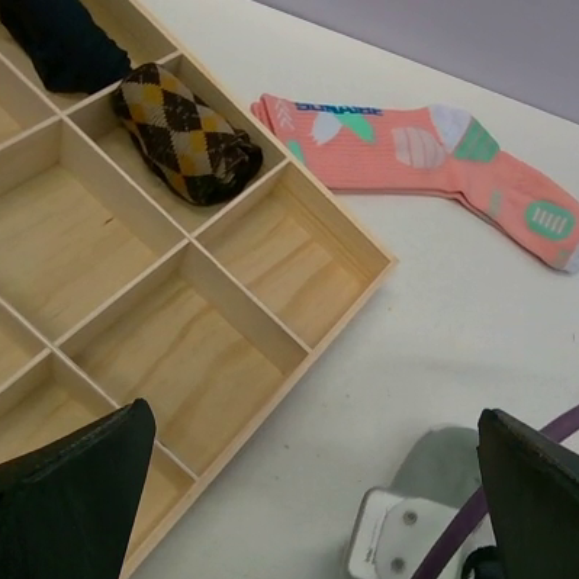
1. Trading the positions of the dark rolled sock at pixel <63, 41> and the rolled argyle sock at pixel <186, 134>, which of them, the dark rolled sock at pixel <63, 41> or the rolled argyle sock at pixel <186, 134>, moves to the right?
the dark rolled sock
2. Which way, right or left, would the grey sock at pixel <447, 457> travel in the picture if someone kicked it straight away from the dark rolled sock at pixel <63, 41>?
right
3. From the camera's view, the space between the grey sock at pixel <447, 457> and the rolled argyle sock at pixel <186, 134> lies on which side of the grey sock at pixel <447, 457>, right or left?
left
